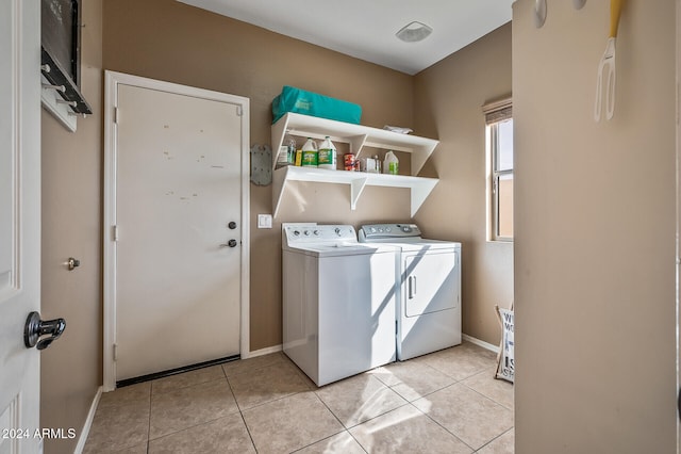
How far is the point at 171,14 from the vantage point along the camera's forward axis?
2.17 m

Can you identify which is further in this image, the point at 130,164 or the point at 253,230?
the point at 253,230

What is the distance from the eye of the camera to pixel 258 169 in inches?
96.7

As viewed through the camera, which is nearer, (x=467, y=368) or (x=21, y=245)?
(x=21, y=245)

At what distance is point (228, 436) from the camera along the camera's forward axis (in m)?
1.55

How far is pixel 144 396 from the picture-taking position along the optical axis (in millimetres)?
1893

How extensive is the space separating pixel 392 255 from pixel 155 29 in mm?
2384

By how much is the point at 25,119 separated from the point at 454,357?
2.76m

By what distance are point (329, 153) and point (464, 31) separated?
1574 millimetres

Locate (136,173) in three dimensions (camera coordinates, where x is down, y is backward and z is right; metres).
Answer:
(-0.37, -2.04, -1.41)

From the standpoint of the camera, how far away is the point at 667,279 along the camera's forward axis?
0.63 metres

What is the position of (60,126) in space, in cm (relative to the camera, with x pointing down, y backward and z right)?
(-41, -122, -115)

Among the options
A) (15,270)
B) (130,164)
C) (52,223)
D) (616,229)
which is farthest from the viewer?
(130,164)

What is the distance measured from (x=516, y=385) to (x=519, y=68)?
100 cm

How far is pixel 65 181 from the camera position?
1.30 meters

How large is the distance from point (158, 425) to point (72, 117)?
1628 millimetres

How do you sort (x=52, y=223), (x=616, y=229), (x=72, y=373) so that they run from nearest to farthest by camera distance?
(x=616, y=229) < (x=52, y=223) < (x=72, y=373)

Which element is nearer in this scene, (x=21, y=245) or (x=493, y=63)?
(x=21, y=245)

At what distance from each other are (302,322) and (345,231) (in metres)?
0.92

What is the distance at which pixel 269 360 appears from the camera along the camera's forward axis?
238 centimetres

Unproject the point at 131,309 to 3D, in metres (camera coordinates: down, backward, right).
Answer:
(0.57, -2.03, -1.43)

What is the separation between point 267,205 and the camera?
2504 millimetres

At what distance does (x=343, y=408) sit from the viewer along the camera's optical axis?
1.78 m
